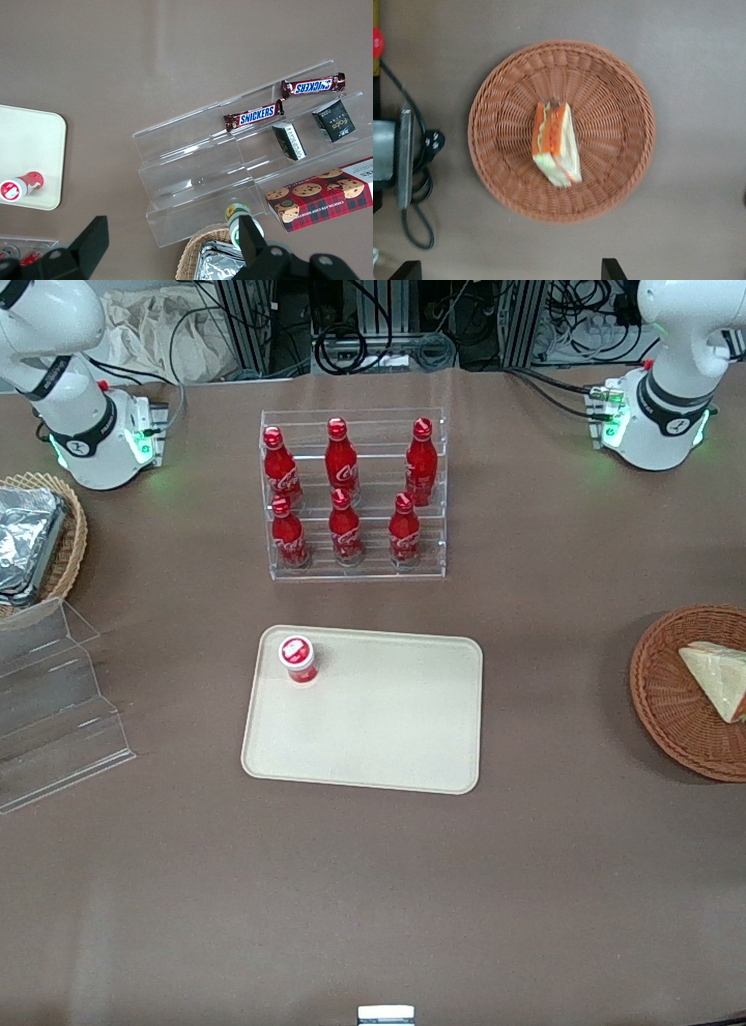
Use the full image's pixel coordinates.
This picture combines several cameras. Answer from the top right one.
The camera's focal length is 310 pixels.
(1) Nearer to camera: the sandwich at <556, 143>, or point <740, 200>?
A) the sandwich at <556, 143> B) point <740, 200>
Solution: A
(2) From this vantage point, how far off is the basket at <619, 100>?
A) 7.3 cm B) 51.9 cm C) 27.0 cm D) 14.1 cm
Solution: B
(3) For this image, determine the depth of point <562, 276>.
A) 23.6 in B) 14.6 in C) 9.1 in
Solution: A
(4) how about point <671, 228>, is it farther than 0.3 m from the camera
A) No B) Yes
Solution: B
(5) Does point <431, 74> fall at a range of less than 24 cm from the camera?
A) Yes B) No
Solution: B
